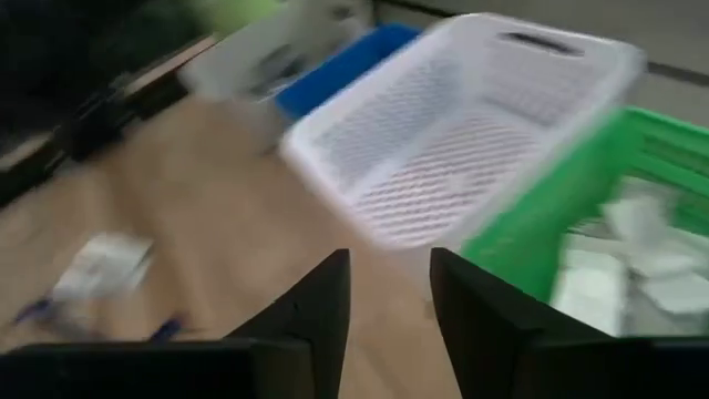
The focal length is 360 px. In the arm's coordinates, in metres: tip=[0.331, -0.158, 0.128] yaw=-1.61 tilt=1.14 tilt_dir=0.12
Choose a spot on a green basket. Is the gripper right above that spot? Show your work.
Green basket: pixel (650, 147)
Spot straight below the gripper: (456, 388)
Gap right in the picture ≈ 0.147 m
Gap up in the picture ≈ 0.116 m
Picture right, in the arm's axes = (cos(yaw), sin(yaw)) = (cos(-1.61), sin(-1.61)) = (-0.039, -0.999)
Picture up, in the arm's axes = (-sin(yaw), cos(yaw)) = (0.999, -0.039)
Move = gap right × picture right + gap up × picture up = 0.147 × (-0.039, -0.999) + 0.116 × (0.999, -0.039) = (0.110, -0.151) m
New position = tip + move = (0.331, -0.158) + (0.110, -0.151) = (0.441, -0.309) m
Distance to move = √(0.110² + (-0.151)²) = 0.187 m
Lined up (within 0.02 m)? 0.187 ≥ 0.02, so no
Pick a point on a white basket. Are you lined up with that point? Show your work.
White basket: pixel (432, 142)
Spot straight below the gripper: (456, 388)
Gap right in the picture ≈ 0.016 m (measured parallel to the ground, though from here the point appears left of the landing spot)
Gap up in the picture ≈ 0.205 m
Picture right, in the arm's axes = (cos(yaw), sin(yaw)) = (cos(-1.61), sin(-1.61)) = (-0.039, -0.999)
Picture up, in the arm's axes = (-sin(yaw), cos(yaw)) = (0.999, -0.039)
Move = gap right × picture right + gap up × picture up = 0.016 × (-0.039, -0.999) + 0.205 × (0.999, -0.039) = (0.204, -0.024) m
New position = tip + move = (0.331, -0.158) + (0.204, -0.024) = (0.535, -0.182) m
Distance to move = √(0.204² + (-0.024)²) = 0.205 m
Lined up (within 0.02 m)? 0.205 ≥ 0.02, so no
